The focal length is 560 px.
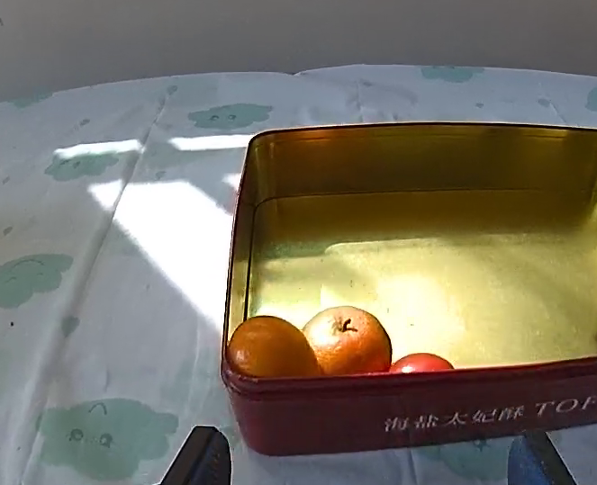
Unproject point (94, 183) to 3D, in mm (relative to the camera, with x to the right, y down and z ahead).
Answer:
(-150, -45, 385)

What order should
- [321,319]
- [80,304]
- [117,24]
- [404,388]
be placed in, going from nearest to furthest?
[404,388] → [321,319] → [80,304] → [117,24]

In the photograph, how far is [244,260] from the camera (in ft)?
0.901

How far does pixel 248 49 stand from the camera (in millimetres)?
615

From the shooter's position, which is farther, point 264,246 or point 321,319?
point 264,246

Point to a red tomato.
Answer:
(419, 363)

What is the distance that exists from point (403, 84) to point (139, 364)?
1.086ft

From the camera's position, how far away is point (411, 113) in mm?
428

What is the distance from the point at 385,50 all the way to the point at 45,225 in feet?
1.394

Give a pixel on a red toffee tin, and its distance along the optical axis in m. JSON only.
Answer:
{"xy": [482, 412], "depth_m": 0.198}

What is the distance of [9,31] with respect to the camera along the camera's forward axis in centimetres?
60.1

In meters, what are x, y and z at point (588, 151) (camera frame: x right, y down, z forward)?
(0.184, -0.062, 0.319)

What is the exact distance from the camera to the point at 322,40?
0.604m

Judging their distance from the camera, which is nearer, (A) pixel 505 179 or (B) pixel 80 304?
(B) pixel 80 304

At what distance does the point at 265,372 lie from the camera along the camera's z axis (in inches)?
7.54

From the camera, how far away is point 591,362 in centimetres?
17.9

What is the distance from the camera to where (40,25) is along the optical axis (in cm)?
59.8

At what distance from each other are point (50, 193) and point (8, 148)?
11.5cm

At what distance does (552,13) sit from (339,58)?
25.5cm
